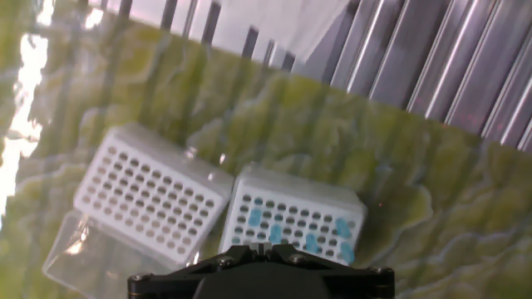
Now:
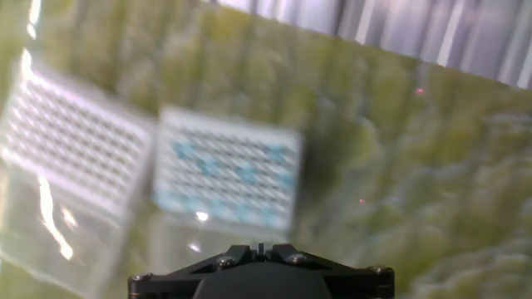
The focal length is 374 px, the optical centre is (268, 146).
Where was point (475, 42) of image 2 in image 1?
out of view
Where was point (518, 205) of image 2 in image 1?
out of view
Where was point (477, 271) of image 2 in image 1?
out of view
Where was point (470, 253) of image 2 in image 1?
out of view
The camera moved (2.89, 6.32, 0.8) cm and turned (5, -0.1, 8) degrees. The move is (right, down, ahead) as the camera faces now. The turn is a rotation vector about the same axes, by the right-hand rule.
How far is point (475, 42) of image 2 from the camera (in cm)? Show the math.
Match in image 1: out of view, so can't triangulate
Depth by eye ≈ 35.4 cm
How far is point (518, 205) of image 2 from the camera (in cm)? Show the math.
Match in image 1: out of view, so can't triangulate
Depth by eye ≈ 37.4 cm
